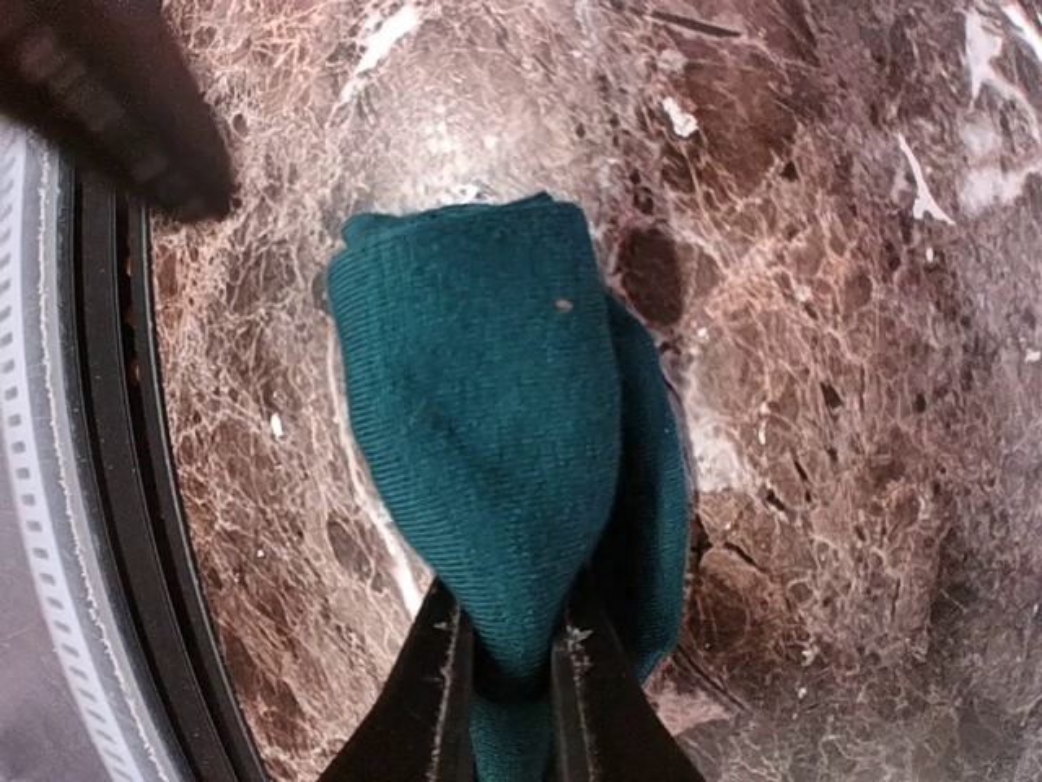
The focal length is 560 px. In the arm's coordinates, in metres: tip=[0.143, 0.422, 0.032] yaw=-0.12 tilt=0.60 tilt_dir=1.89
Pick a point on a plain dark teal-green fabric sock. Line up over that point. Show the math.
Plain dark teal-green fabric sock: pixel (515, 427)
Spot straight below the gripper: (512, 591)
Offset right in the image ~ 0.004 m
Offset up in the image ~ 0.027 m
Image right, in the arm's axes = (cos(yaw), sin(yaw)) = (cos(-0.12), sin(-0.12)) = (0.993, -0.120)
Image up, in the arm's axes = (-sin(yaw), cos(yaw)) = (0.120, 0.993)
Move = offset right * image right + offset up * image up = 0.004 * (0.993, -0.120) + 0.027 * (0.120, 0.993) = (0.007, 0.026) m
Goal = tip + move = (0.143, 0.422) + (0.007, 0.026) = (0.150, 0.448) m
Length of the move = sqrt(0.007**2 + 0.026**2) = 0.027 m
Already lined up (within 0.02 m)? 0.027 >= 0.02, so no
